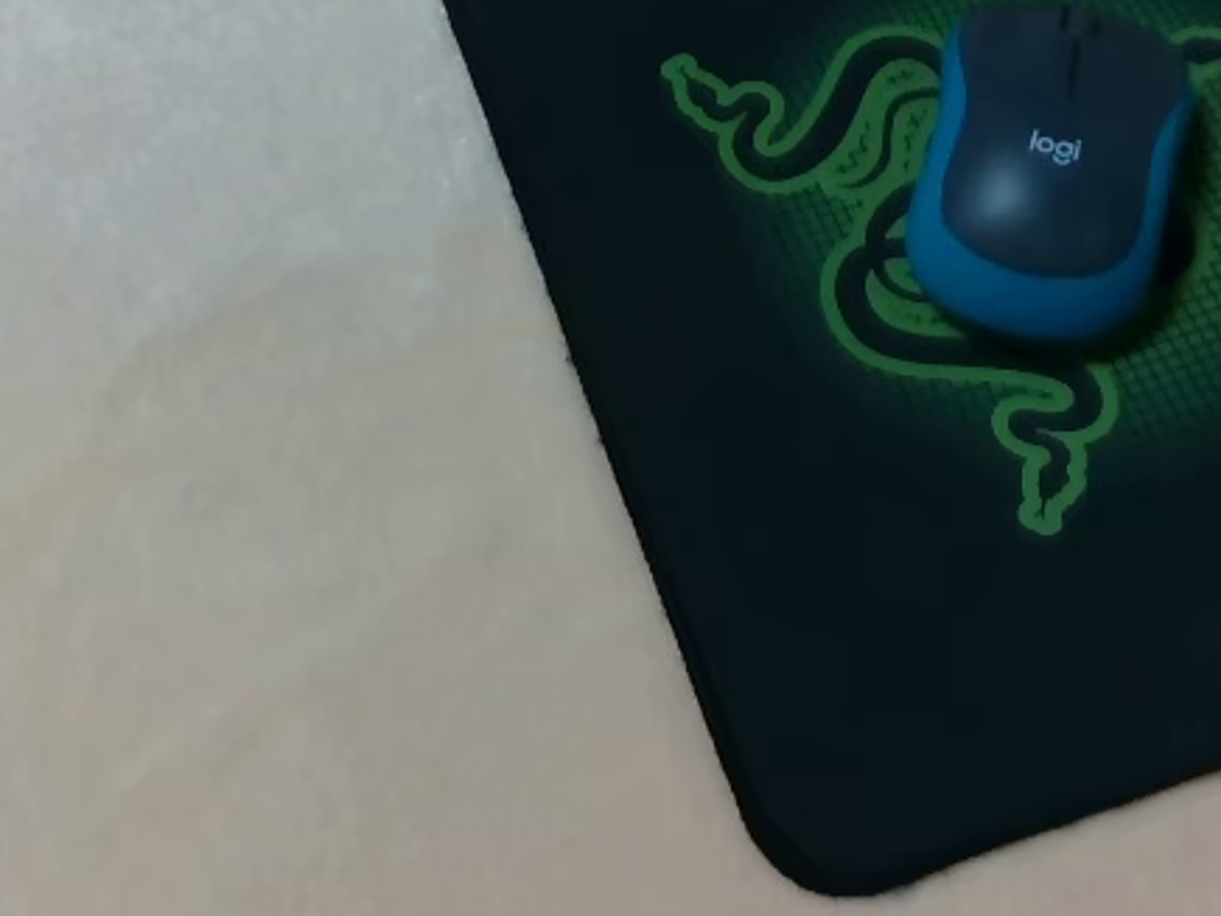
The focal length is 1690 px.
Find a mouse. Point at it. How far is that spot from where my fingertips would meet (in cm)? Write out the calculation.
Where the fingertips would meet: at (653, 725), depth ≈ 12.4 cm
Mouse: at (1068, 105), depth ≈ 37.7 cm
Forward = object depth - fingertip depth = 37.7 - 12.4 = 25.3 cm
Right of the fingertips ≈ 9.9 cm
Down from the fingertips ≈ -7.6 cm
Total distance = √(forward² + right² + down²) = √(25.3² + 9.9² + (-7.6)²) = 28.2 cm
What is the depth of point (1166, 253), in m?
0.397
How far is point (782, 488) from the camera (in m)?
0.370
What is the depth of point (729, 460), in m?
0.374
